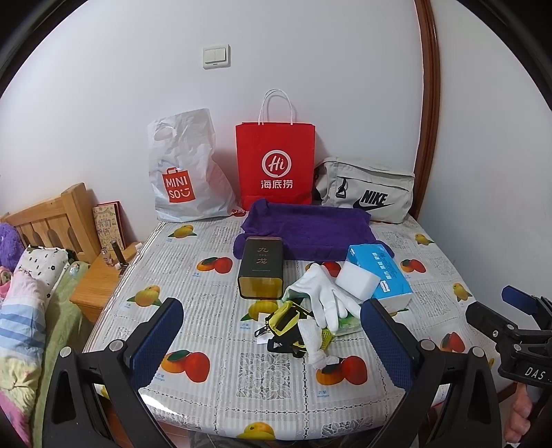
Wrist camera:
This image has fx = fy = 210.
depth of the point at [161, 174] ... 50 cm
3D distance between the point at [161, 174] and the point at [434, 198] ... 98 cm
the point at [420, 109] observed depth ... 57 cm
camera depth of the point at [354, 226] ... 59 cm
